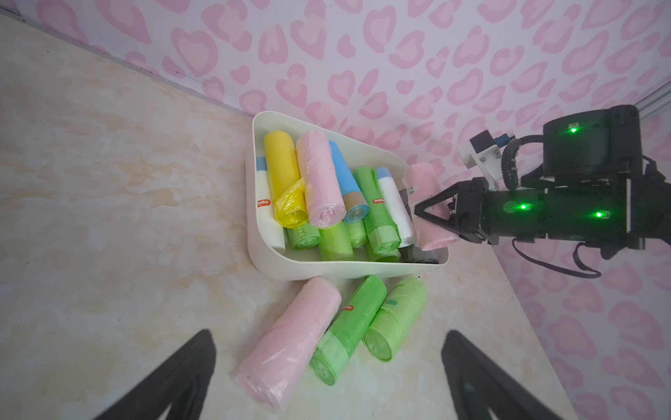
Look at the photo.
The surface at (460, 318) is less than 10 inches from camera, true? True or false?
false

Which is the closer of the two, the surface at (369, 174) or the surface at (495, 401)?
the surface at (495, 401)

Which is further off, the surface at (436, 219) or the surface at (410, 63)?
the surface at (410, 63)

